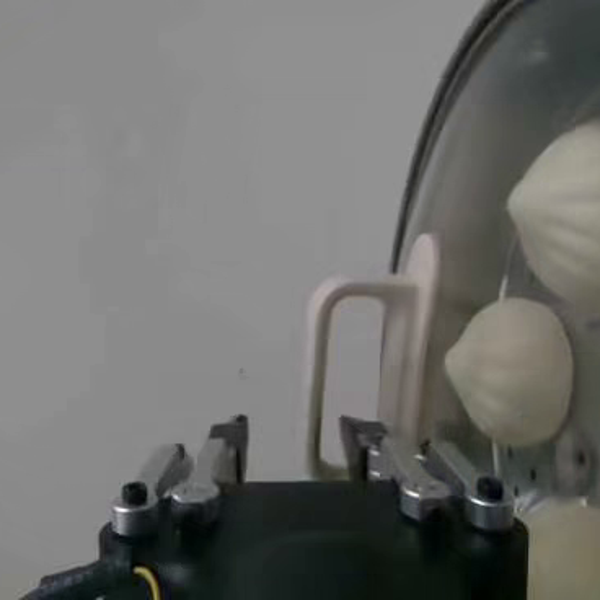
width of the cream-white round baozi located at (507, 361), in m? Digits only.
0.059

